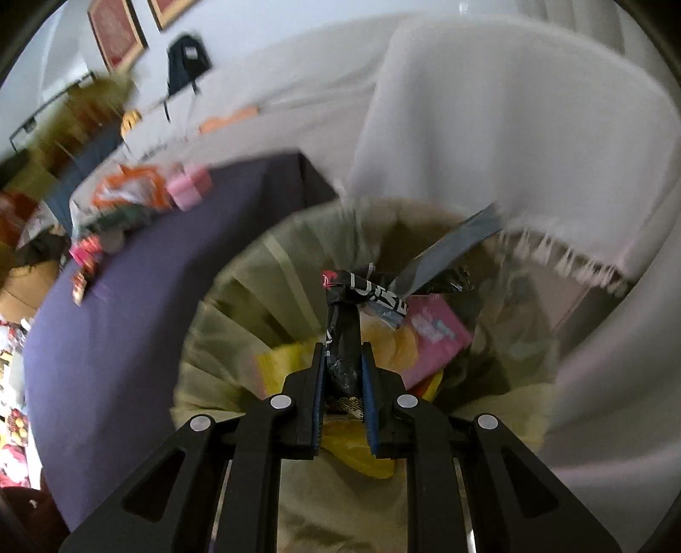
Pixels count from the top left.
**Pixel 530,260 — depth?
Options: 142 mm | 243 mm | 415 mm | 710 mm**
243 mm

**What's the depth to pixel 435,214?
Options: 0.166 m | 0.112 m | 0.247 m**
0.166 m

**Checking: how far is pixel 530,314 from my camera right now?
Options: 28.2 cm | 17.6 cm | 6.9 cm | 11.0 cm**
11.0 cm

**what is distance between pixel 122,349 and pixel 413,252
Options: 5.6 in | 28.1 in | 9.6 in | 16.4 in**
9.6 in

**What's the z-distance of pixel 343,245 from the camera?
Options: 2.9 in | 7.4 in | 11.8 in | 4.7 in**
7.4 in

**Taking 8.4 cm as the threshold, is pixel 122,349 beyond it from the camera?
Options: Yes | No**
Yes

